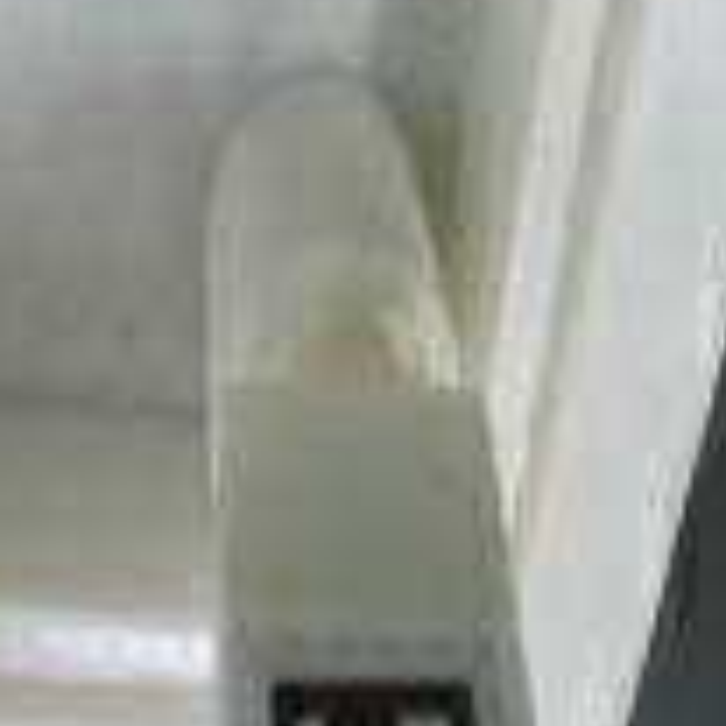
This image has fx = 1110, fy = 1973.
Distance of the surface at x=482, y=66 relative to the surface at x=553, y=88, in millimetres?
Roughly 20 millimetres in a straight line.
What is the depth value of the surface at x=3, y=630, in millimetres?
About 173 millimetres from the camera.
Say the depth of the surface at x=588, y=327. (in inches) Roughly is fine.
Estimated at 6 inches.
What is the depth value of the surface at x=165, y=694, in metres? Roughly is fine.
Around 0.18 metres.
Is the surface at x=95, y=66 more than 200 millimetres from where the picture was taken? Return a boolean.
false
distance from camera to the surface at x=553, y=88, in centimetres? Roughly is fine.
Somewhere near 15 centimetres.
